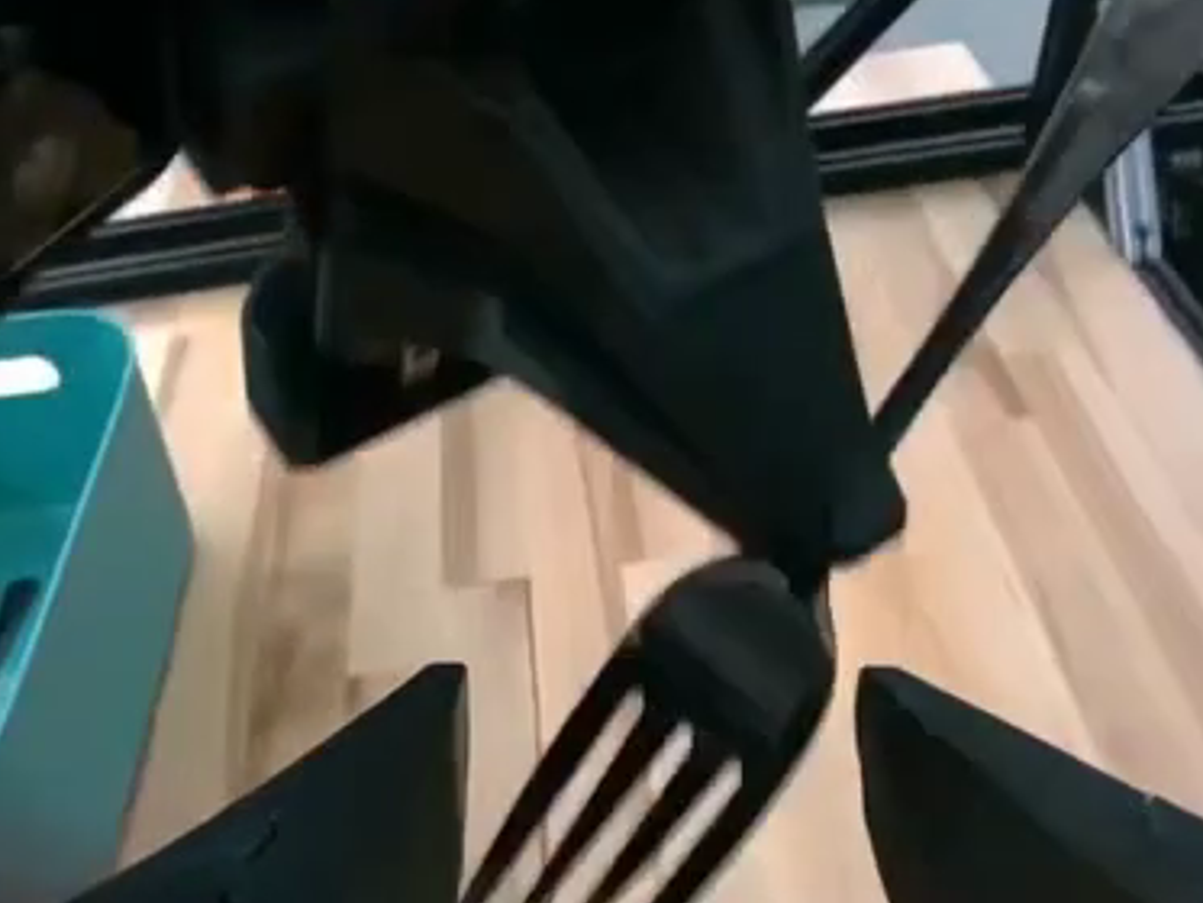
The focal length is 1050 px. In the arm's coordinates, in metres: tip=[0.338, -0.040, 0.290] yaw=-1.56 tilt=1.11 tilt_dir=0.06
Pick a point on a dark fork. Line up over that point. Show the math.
Dark fork: at (724, 659)
Going straight down, the gripper lands at: (667, 713)
Offset right in the image ≈ 0.006 m
Offset up in the image ≈ 0.004 m
Image right, in the arm's axes = (cos(yaw), sin(yaw)) = (cos(-1.56), sin(-1.56)) = (0.011, -1.000)
Image up, in the arm's axes = (-sin(yaw), cos(yaw)) = (1.000, 0.011)
Move = offset right * image right + offset up * image up = 0.006 * (0.011, -1.000) + 0.004 * (1.000, 0.011) = (0.004, -0.006) m
Target = tip + move = (0.338, -0.040) + (0.004, -0.006) = (0.342, -0.046) m
Length of the move = sqrt(0.004^2 + (-0.006)^2) = 0.007 m
Already lined up (within 0.02 m)? 0.007 < 0.02, so yes
